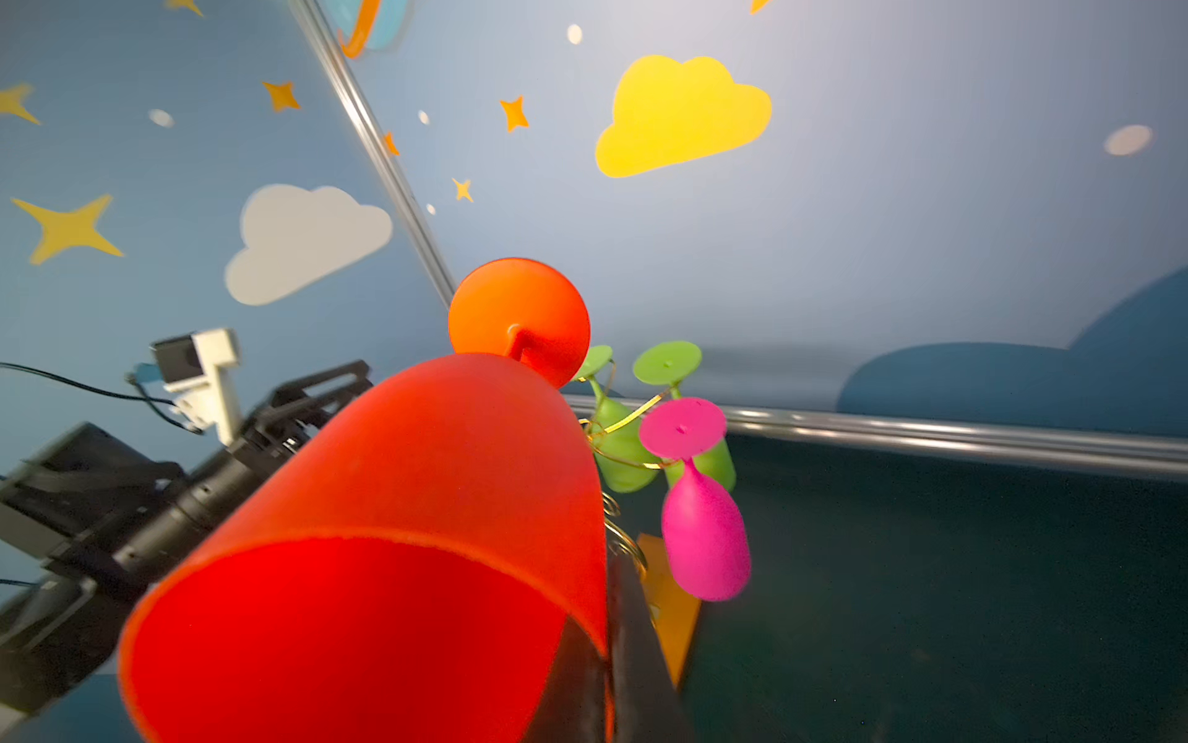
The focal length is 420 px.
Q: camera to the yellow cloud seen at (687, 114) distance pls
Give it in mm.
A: Close to 549 mm.
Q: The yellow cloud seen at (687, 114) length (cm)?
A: Estimated 19.1 cm.
